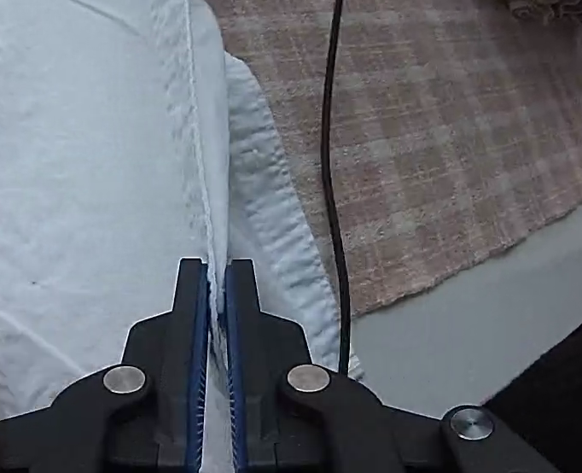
Does the gap between the lens and point (103, 212) exceed 8 centimeters?
Options: No | Yes
Answer:
Yes
Could you estimate how far the pink checked cloth seen at (440, 105) is from the camera?
Options: 19.5 centimeters | 13.6 centimeters | 27.9 centimeters
Answer:
27.9 centimeters
I need to know if point (102, 305) is closer than 6 centimeters to the camera.
Options: No | Yes
Answer:
No
How far away does point (567, 22) sit from the point where this was shot?
Options: 37.3 centimeters | 17.2 centimeters
Answer:
37.3 centimeters
